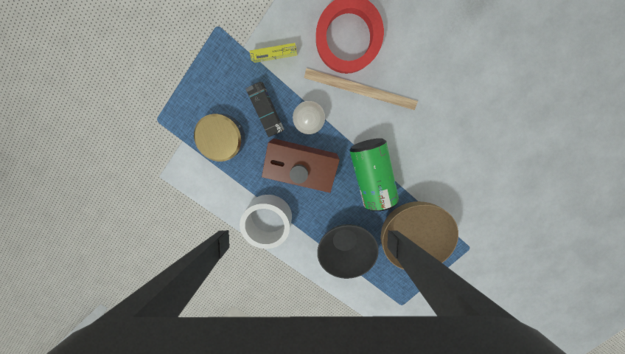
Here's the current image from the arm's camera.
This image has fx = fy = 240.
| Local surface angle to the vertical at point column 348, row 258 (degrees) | 43 |
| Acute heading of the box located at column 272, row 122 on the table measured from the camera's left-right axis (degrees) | 67 |
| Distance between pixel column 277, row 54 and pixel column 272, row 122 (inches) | 4.3 |
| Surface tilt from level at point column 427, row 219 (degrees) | 36 |
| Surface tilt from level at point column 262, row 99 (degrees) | 1 |
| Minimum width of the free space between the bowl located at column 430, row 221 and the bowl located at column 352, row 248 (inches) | 0.3 |
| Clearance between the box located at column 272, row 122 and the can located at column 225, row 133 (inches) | 1.6 |
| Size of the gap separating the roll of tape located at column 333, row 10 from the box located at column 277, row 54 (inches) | 1.4 |
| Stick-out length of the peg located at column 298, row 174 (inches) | 0.5 |
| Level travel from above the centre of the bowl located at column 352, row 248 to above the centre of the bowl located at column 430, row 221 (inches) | 5.4 |
